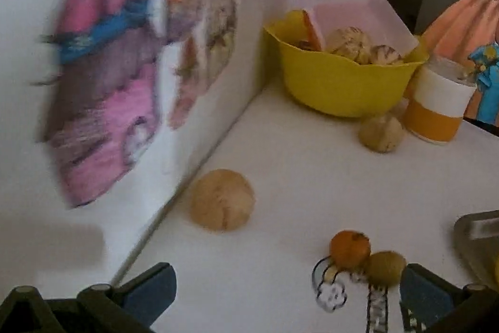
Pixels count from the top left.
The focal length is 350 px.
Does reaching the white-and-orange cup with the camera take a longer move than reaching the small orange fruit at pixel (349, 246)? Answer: yes
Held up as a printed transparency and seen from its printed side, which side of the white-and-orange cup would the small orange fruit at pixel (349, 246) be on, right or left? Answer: left
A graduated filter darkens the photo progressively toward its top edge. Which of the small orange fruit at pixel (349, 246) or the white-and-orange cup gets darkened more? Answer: the white-and-orange cup
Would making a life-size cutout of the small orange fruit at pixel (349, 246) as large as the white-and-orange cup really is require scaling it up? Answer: yes
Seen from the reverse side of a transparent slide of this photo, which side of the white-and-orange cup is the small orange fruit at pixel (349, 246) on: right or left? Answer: right
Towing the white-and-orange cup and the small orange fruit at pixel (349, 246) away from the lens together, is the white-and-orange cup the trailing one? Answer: no
